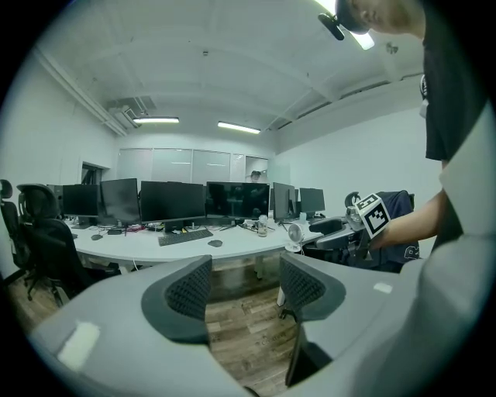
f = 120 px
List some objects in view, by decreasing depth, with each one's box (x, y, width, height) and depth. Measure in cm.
1. black computer monitor: [300, 188, 26, 25], 149.9 cm
2. black computer monitor: [274, 182, 22, 39], 119.2 cm
3. black computer monitor: [205, 182, 65, 37], 112.5 cm
4. clear plastic bottle: [258, 215, 10, 22], 94.8 cm
5. black computer monitor: [141, 181, 64, 42], 80.0 cm
6. white desk fan: [285, 223, 20, 30], 77.3 cm
7. black keyboard: [158, 230, 55, 17], 74.4 cm

